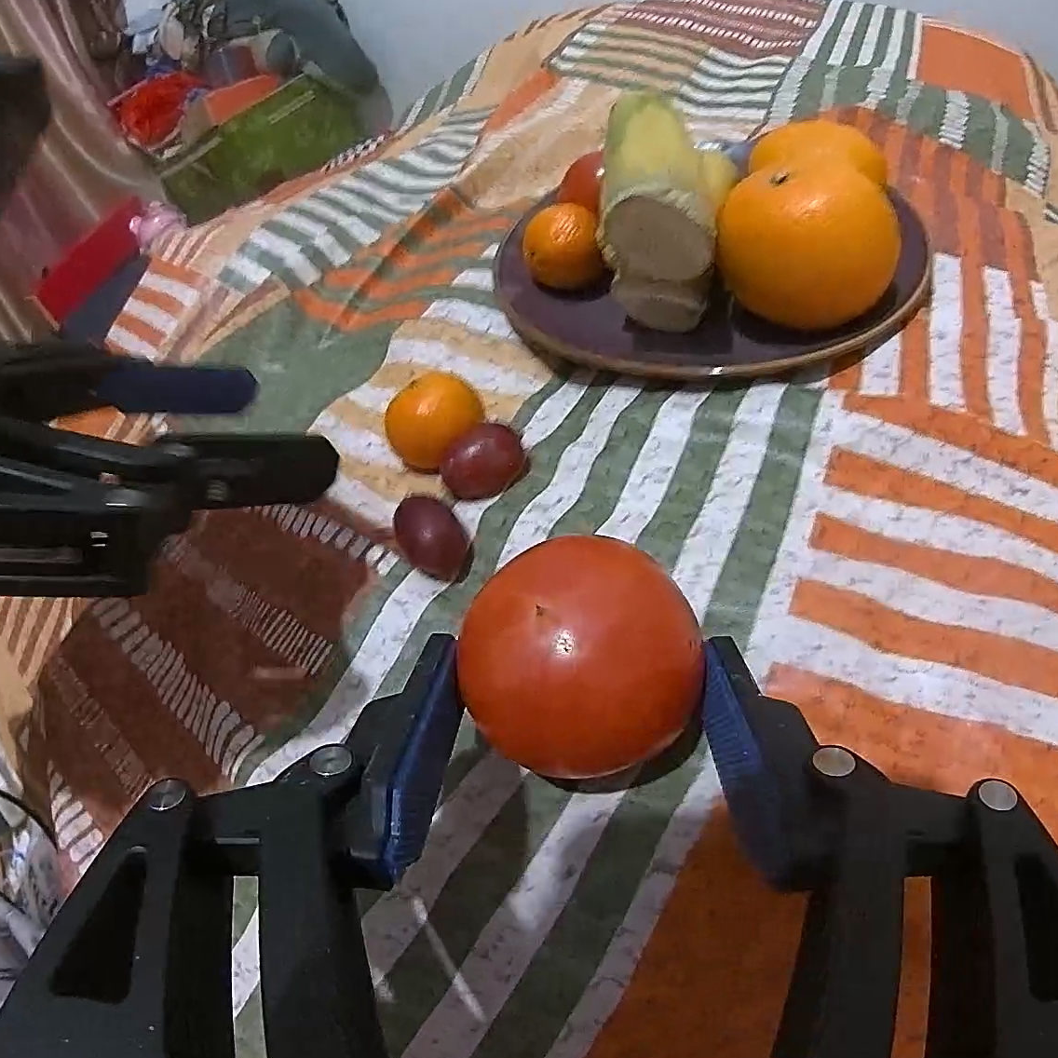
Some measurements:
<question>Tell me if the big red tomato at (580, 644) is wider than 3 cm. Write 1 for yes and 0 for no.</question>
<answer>1</answer>
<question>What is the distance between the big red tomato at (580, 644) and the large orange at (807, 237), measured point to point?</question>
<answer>13.9 cm</answer>
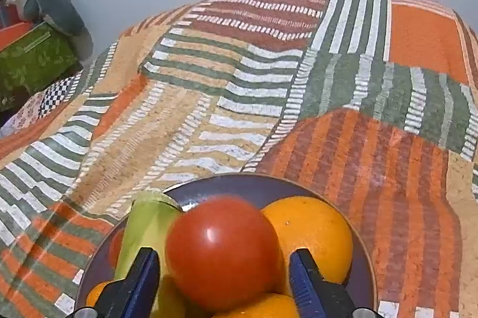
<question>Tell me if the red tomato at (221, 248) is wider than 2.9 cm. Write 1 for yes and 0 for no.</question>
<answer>1</answer>
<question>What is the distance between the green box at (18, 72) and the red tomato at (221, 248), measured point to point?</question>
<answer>143.8 cm</answer>
